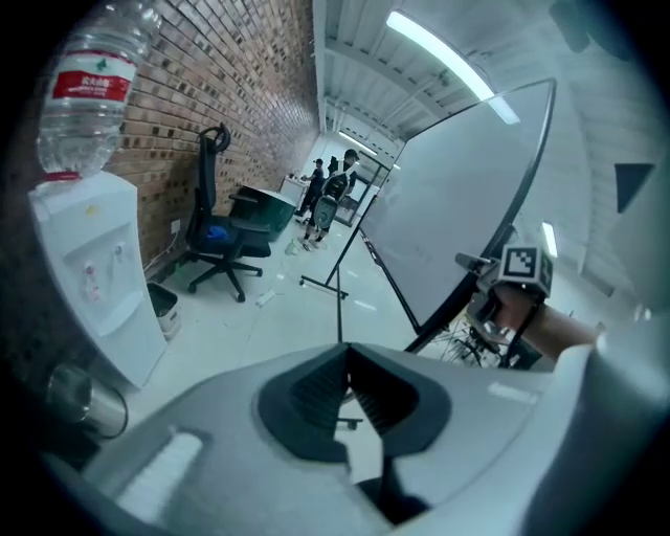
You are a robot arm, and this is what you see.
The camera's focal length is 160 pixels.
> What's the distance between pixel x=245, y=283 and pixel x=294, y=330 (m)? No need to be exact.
0.57m
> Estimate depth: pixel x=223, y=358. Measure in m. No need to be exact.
0.66m
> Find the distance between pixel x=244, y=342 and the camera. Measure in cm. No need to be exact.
80cm
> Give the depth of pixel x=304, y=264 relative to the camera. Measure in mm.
1901mm
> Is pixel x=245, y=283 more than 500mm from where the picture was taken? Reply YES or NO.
YES
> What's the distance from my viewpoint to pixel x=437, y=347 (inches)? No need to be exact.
65in
